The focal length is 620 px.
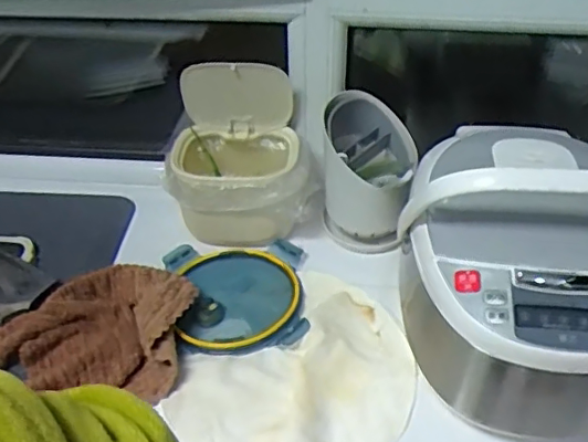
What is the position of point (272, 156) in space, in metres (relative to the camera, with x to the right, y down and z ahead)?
(-0.029, -0.086, 0.833)

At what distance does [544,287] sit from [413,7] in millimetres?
346

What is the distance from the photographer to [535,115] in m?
0.777

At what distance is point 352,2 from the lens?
0.700 meters

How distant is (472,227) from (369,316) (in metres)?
0.191

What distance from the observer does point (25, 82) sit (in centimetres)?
107.9

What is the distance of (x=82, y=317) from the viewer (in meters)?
0.664

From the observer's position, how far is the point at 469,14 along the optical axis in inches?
27.20

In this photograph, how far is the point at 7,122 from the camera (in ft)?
3.414

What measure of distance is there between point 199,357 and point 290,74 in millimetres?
375

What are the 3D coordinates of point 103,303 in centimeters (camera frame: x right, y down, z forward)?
(-20.9, 9.0, 68.4)

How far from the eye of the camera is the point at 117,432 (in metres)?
0.297

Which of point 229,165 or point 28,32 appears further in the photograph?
point 28,32

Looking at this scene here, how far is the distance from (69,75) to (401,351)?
77.2 centimetres

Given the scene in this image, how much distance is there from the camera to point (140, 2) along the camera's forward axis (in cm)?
70.4

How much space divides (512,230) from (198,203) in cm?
36.7

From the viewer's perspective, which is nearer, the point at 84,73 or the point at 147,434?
the point at 147,434

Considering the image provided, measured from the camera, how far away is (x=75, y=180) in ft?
2.974

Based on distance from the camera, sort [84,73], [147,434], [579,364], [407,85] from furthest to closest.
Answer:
[84,73] → [407,85] → [579,364] → [147,434]

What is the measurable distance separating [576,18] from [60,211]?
702 millimetres

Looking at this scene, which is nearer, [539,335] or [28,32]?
[539,335]

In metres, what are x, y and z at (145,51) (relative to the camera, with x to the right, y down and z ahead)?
(-0.265, -0.303, 1.114)

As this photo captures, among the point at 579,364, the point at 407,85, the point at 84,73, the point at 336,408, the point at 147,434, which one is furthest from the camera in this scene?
the point at 84,73
